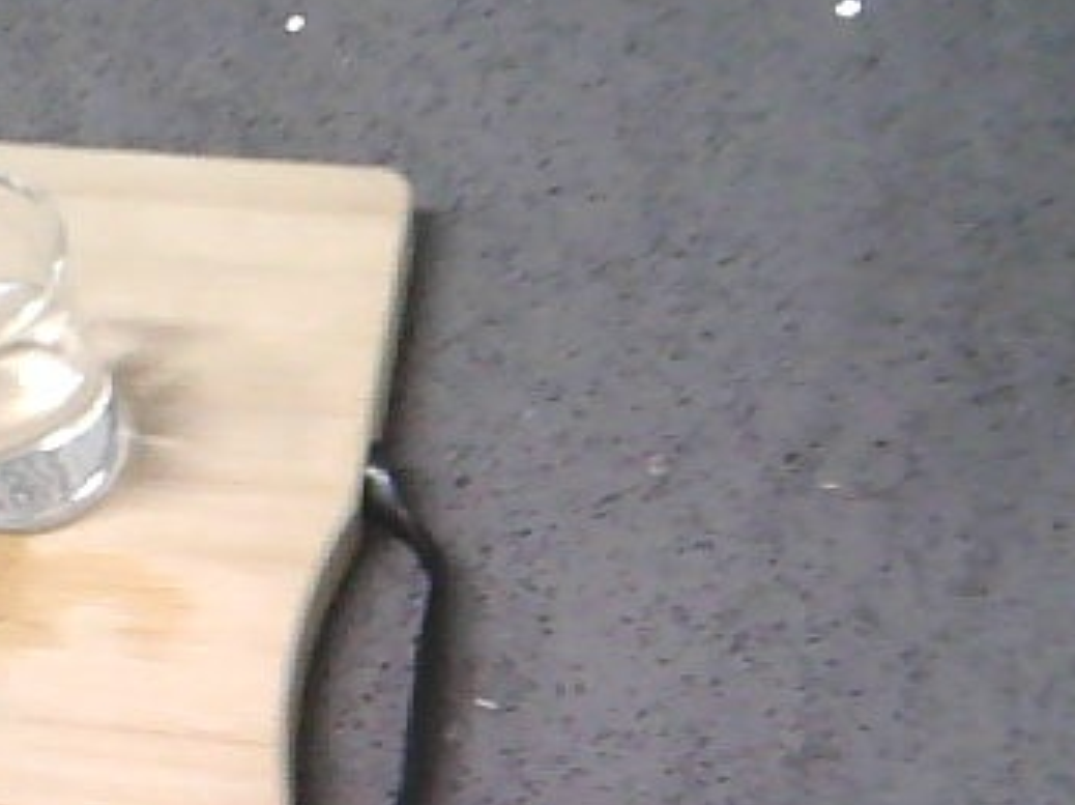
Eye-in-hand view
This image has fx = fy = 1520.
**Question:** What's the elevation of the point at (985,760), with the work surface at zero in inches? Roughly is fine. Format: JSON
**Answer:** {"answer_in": 0}

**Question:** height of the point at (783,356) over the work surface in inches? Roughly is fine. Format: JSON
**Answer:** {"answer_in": 0}

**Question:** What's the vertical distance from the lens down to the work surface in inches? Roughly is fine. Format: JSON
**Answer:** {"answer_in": 11}

